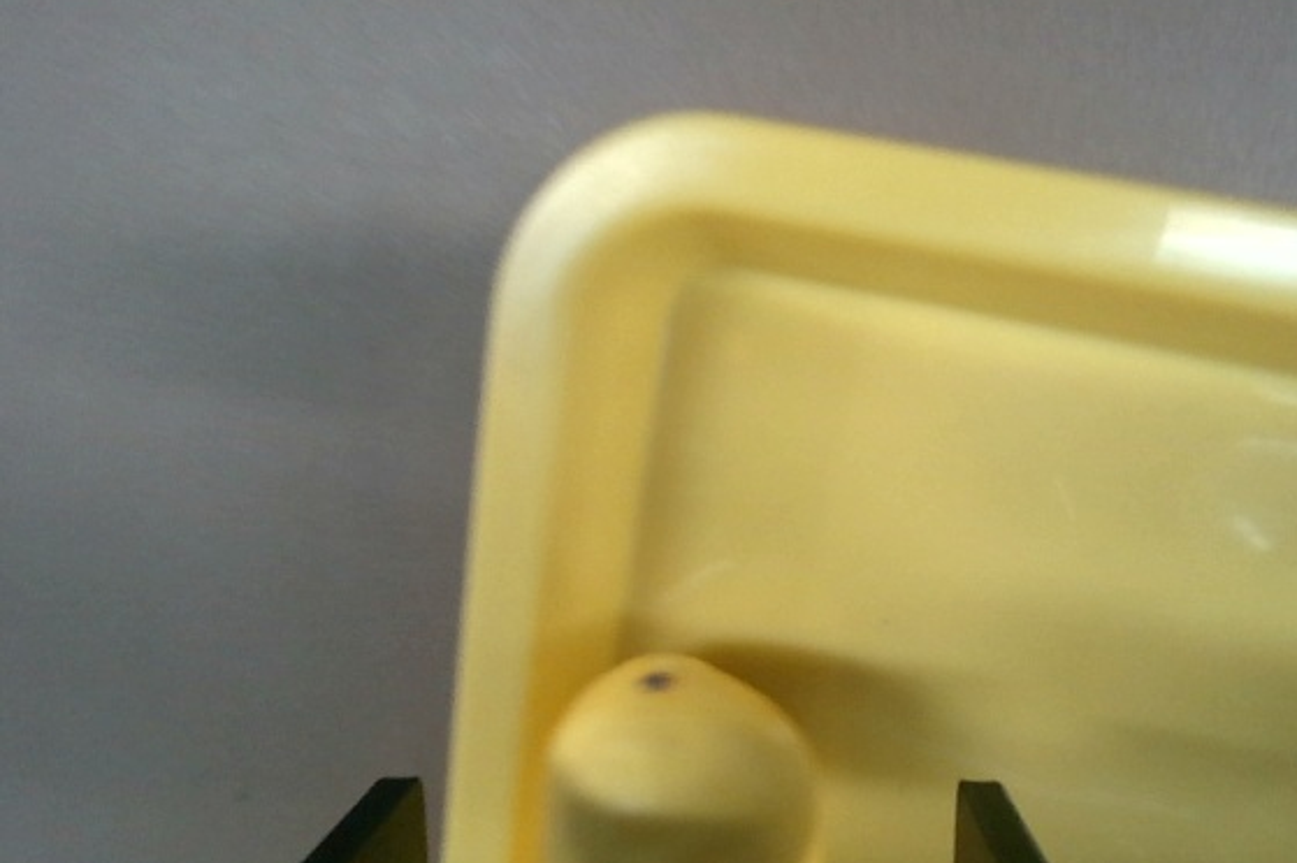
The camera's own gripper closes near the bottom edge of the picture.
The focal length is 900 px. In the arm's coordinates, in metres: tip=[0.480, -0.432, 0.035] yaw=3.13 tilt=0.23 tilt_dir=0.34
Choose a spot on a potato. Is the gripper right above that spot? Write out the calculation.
Potato: pixel (685, 850)
Spot straight below the gripper: (693, 839)
Offset right in the picture ≈ 0.000 m
Offset up in the picture ≈ 0.001 m
Picture right, in the arm's axes = (cos(yaw), sin(yaw)) = (cos(3.13), sin(3.13)) = (-1.000, 0.012)
Picture up, in the arm's axes = (-sin(yaw), cos(yaw)) = (-0.012, -1.000)
Move = offset right · picture right + offset up · picture up = 0.000 · (-1.000, 0.012) + 0.001 · (-0.012, -1.000) = (0.000, -0.001) m
Goal = tip + move = (0.480, -0.432) + (0.000, -0.001) = (0.480, -0.433) m
Length of the move = √(0.000² + (-0.001)²) = 0.001 m
Lined up (within 0.02 m)? 0.001 < 0.02, so yes
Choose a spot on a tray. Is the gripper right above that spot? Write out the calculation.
Tray: pixel (558, 395)
Spot straight below the gripper: (693, 839)
Offset right in the picture ≈ -0.029 m
Offset up in the picture ≈ 0.080 m
Picture right, in the arm's axes = (cos(yaw), sin(yaw)) = (cos(3.13), sin(3.13)) = (-1.000, 0.012)
Picture up, in the arm's axes = (-sin(yaw), cos(yaw)) = (-0.012, -1.000)
Move = offset right · picture right + offset up · picture up = -0.029 · (-1.000, 0.012) + 0.080 · (-0.012, -1.000) = (0.028, -0.080) m
Goal = tip + move = (0.480, -0.432) + (0.028, -0.080) = (0.508, -0.512) m
Length of the move = √(0.028² + (-0.080)²) = 0.085 m
Lined up (within 0.02 m)? 0.085 ≥ 0.02, so no
